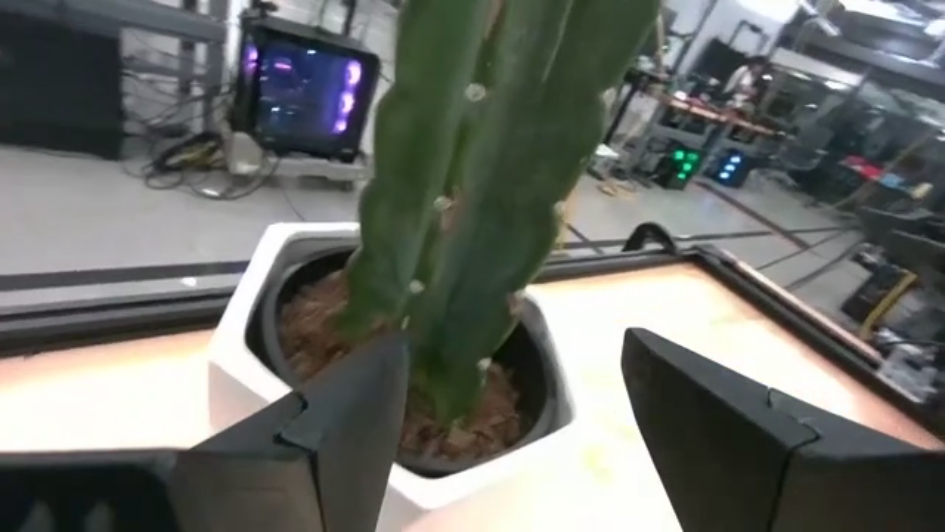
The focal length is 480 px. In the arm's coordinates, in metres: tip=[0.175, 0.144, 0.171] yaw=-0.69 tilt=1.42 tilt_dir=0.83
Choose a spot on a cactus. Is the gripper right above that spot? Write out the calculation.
Cactus: pixel (473, 176)
Where the gripper would land: (450, 483)
Gap right in the picture: about -0.022 m, after correcting for the viewing angle (in raw pixels, the point is right of the landing spot)
Gap up in the picture: about 0.031 m
Picture right, in the arm's axes = (cos(yaw), sin(yaw)) = (cos(-0.69), sin(-0.69)) = (0.771, -0.637)
Picture up, in the arm's axes = (-sin(yaw), cos(yaw)) = (0.637, 0.771)
Move = gap right * picture right + gap up * picture up = -0.022 * (0.771, -0.637) + 0.031 * (0.637, 0.771) = (0.003, 0.038) m
Target = tip + move = (0.175, 0.144) + (0.003, 0.038) = (0.178, 0.182) m
Distance to move = sqrt(0.003^2 + 0.038^2) = 0.038 m
Lined up (within 0.02 m)? 0.038 >= 0.02, so no
